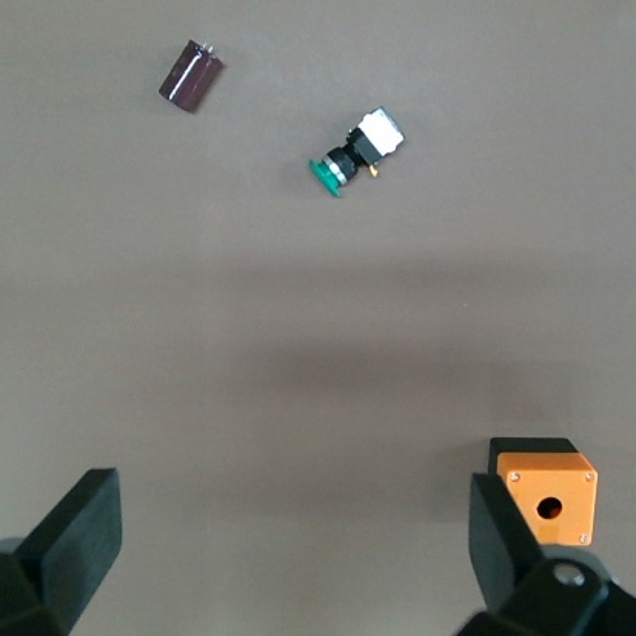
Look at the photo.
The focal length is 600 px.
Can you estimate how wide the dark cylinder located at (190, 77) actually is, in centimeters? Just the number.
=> 3.4
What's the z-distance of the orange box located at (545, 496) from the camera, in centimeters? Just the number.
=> 50.9
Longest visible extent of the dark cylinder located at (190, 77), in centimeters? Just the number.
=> 5.4
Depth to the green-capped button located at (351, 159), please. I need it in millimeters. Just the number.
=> 499
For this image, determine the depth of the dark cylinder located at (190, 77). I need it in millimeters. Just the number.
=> 486
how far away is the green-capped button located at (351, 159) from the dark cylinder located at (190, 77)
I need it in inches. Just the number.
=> 5.8
